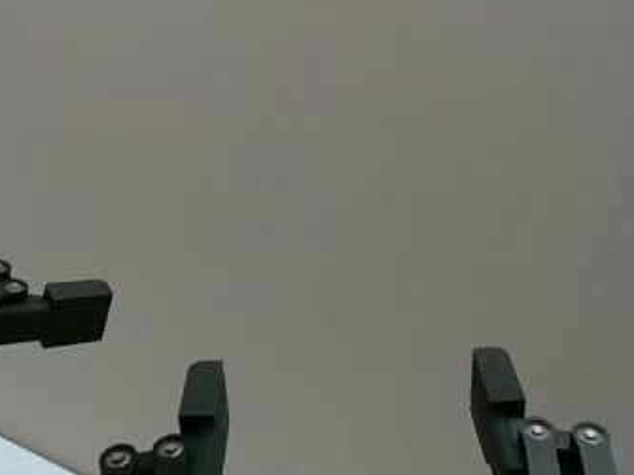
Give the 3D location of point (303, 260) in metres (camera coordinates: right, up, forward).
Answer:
(-0.006, -0.011, 0.377)

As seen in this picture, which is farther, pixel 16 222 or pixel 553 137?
pixel 16 222

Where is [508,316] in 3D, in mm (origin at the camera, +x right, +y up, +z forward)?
(87, -36, 343)

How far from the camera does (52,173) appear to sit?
42.4 centimetres

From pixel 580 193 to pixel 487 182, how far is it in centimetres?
4.0

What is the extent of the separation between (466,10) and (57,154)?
0.789 ft

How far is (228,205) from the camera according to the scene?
0.387m

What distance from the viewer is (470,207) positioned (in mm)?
341

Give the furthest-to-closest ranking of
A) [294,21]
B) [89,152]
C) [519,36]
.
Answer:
1. [89,152]
2. [294,21]
3. [519,36]

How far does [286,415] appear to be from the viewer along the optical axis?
0.395 metres

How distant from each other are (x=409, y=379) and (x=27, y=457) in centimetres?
22.0

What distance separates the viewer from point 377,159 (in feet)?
1.158

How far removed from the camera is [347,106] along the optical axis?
354 mm

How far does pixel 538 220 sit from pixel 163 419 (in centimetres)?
23.1

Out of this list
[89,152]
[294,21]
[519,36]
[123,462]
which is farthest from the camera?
[89,152]

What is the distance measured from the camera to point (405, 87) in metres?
0.341

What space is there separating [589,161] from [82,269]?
0.912 feet

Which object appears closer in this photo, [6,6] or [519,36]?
[519,36]

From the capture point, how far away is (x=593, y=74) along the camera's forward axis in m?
0.310

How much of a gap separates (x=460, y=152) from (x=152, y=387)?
21.6 centimetres

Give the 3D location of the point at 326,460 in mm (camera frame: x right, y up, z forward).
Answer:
(5, -113, 391)

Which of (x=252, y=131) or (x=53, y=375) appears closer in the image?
(x=252, y=131)

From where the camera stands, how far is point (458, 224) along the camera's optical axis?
0.344m
